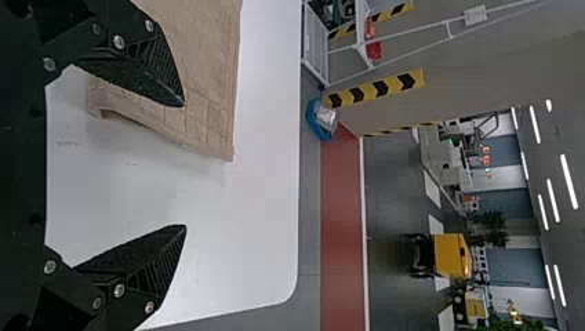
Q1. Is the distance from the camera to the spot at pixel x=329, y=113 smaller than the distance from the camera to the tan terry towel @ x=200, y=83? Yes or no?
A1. No

